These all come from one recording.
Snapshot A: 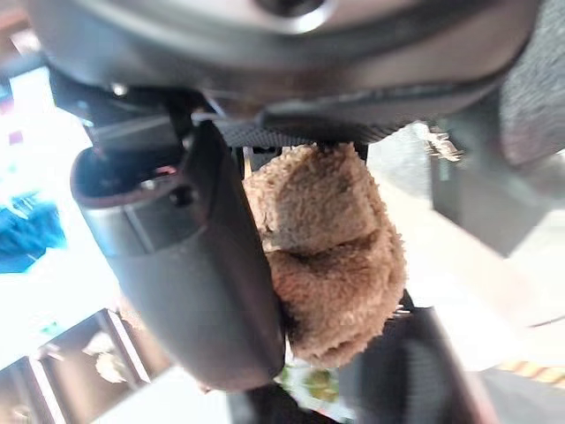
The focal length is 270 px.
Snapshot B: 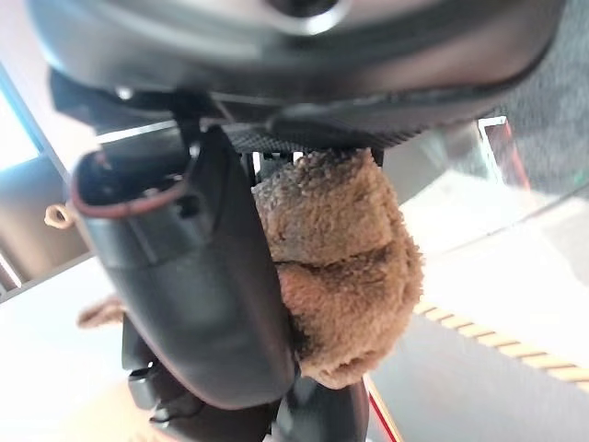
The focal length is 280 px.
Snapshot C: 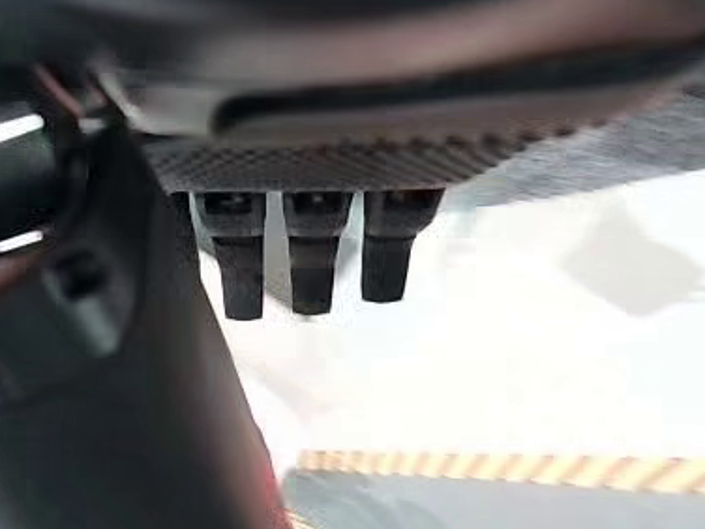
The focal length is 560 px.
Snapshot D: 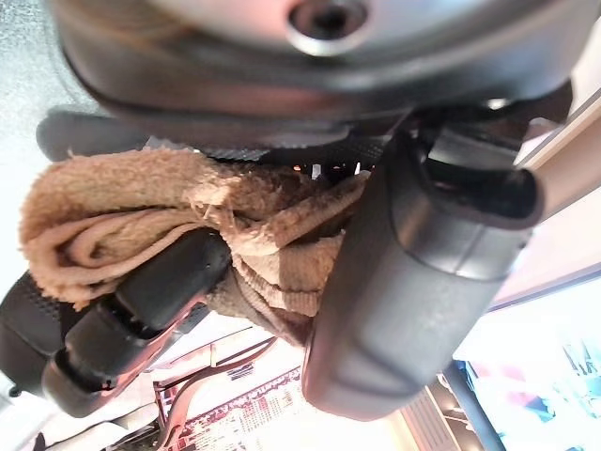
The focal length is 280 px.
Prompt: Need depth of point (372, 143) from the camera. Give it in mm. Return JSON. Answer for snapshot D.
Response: {"answer_mm": 74}

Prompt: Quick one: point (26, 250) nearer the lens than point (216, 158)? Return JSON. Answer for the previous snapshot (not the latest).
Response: {"answer": true}

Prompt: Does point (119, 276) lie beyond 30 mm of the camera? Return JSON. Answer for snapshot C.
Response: {"answer": true}

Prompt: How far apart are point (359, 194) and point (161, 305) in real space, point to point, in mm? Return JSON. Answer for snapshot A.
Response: {"answer_mm": 65}

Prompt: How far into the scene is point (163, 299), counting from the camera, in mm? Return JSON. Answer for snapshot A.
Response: {"answer_mm": 62}

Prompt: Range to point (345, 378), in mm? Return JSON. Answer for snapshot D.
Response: {"answer_mm": 84}

